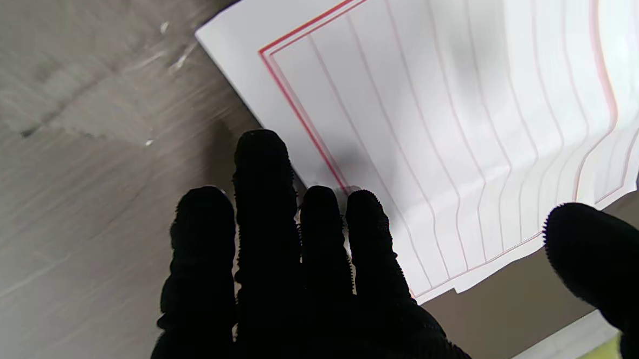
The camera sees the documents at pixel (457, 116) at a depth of 14.7 centimeters.
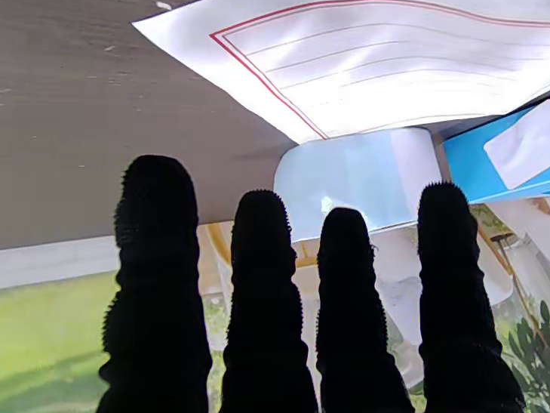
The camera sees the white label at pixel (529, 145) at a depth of 27.1 centimeters.
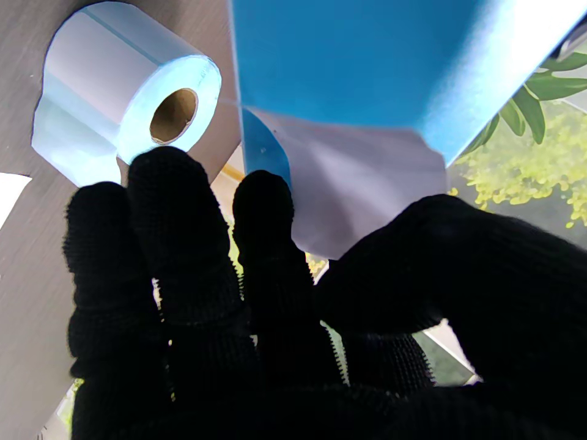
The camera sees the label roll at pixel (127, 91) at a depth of 17.3 centimeters.
